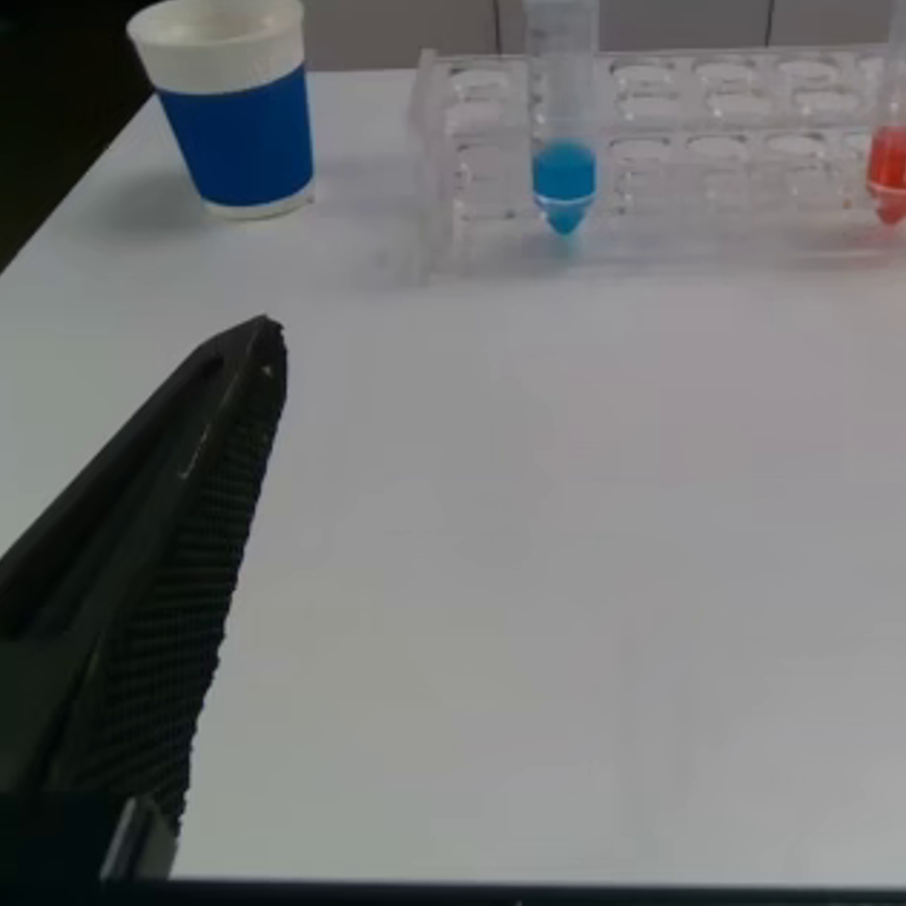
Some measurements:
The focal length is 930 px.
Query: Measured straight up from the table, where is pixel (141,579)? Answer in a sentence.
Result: Its height is 7 inches.
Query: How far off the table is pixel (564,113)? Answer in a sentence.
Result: Its height is 3 inches.
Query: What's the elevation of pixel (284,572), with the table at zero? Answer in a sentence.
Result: Its height is 0 inches.
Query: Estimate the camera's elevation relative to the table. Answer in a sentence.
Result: The camera is at 9 inches.
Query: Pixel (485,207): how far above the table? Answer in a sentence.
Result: Its height is 1 inch.
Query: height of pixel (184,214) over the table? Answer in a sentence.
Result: Its height is 0 inches.
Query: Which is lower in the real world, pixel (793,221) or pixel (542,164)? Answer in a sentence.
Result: Pixel (793,221) is lower.
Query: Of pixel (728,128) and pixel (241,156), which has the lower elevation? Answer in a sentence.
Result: It's pixel (241,156).
